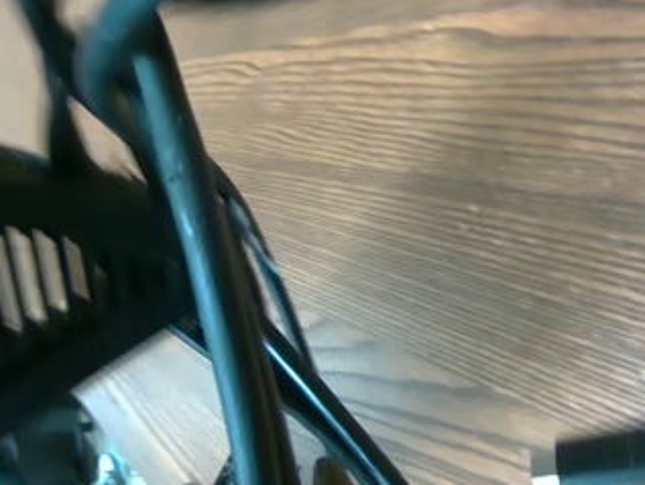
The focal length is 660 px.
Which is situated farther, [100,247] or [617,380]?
[617,380]

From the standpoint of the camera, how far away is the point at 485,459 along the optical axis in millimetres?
299

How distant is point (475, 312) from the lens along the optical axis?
0.300 m

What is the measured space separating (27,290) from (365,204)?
0.258m

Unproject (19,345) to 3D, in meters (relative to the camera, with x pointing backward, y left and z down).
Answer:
(-0.115, 0.054, 0.018)

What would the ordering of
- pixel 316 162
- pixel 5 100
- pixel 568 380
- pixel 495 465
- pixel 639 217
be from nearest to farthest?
1. pixel 639 217
2. pixel 568 380
3. pixel 495 465
4. pixel 316 162
5. pixel 5 100

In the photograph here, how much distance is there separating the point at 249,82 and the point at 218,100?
0.045 m

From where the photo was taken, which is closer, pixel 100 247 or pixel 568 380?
pixel 100 247

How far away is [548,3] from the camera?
0.259 m

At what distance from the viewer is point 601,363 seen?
0.250 metres

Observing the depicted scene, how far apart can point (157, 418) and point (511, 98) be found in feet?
1.614

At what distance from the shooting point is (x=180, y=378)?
1.932 ft

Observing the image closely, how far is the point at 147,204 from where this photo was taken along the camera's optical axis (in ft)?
0.409

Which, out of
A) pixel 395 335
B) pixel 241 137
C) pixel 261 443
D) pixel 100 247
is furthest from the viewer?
pixel 241 137

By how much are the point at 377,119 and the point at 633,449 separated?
19.3 centimetres

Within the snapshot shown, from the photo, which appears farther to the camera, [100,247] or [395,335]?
[395,335]

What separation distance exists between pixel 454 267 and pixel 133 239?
0.209 meters

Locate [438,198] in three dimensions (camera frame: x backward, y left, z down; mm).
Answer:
(-315, -55, -21)

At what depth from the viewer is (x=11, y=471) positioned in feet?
10.447

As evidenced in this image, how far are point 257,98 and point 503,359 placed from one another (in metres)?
0.248

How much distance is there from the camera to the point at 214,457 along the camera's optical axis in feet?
1.762

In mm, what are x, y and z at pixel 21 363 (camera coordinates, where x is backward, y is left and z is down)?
(-115, 53, 21)

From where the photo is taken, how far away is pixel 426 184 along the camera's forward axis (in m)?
0.321
